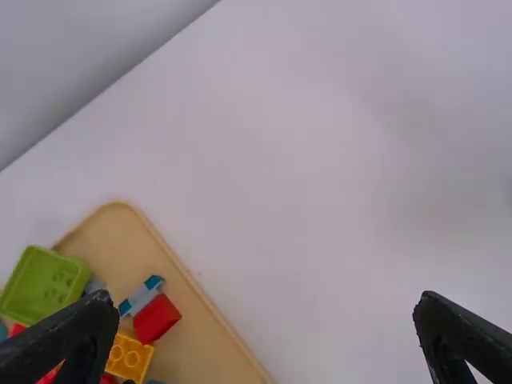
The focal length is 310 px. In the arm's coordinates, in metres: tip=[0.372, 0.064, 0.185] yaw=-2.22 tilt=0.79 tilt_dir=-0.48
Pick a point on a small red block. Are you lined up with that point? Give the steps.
Small red block: pixel (158, 318)
Spot straight below the gripper: (302, 301)
Error right in the picture: about -0.130 m
Error up in the picture: about -0.013 m
Picture right, in the arm's axes = (cos(yaw), sin(yaw)) = (cos(-2.22), sin(-2.22)) = (-0.605, -0.797)
Picture up, in the arm's axes = (-sin(yaw), cos(yaw)) = (0.797, -0.605)
Move = error right * picture right + error up * picture up = -0.130 * (-0.605, -0.797) + (-0.013) * (0.797, -0.605) = (0.068, 0.111) m
New position = tip + move = (0.372, 0.064) + (0.068, 0.111) = (0.440, 0.175) m
Length of the move = sqrt(0.068^2 + 0.111^2) = 0.130 m
Lined up (within 0.02 m)? 0.130 >= 0.02, so no
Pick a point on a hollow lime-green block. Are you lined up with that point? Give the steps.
Hollow lime-green block: pixel (45, 283)
Spot straight below the gripper: (302, 301)
Error right in the picture: about -0.248 m
Error up in the picture: about 0.018 m
Picture right, in the arm's axes = (cos(yaw), sin(yaw)) = (cos(-2.22), sin(-2.22)) = (-0.605, -0.797)
Picture up, in the arm's axes = (-sin(yaw), cos(yaw)) = (0.797, -0.605)
Move = error right * picture right + error up * picture up = -0.248 * (-0.605, -0.797) + 0.018 * (0.797, -0.605) = (0.164, 0.187) m
New position = tip + move = (0.372, 0.064) + (0.164, 0.187) = (0.536, 0.251) m
Length of the move = sqrt(0.164^2 + 0.187^2) = 0.249 m
Lined up (within 0.02 m)? 0.249 >= 0.02, so no
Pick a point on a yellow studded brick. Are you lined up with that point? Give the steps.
Yellow studded brick: pixel (129, 357)
Spot straight below the gripper: (302, 301)
Error right in the picture: about -0.156 m
Error up in the picture: about -0.046 m
Picture right, in the arm's axes = (cos(yaw), sin(yaw)) = (cos(-2.22), sin(-2.22)) = (-0.605, -0.797)
Picture up, in the arm's axes = (-sin(yaw), cos(yaw)) = (0.797, -0.605)
Move = error right * picture right + error up * picture up = -0.156 * (-0.605, -0.797) + (-0.046) * (0.797, -0.605) = (0.058, 0.152) m
New position = tip + move = (0.372, 0.064) + (0.058, 0.152) = (0.430, 0.216) m
Length of the move = sqrt(0.058^2 + 0.152^2) = 0.163 m
Lined up (within 0.02 m)? 0.163 >= 0.02, so no
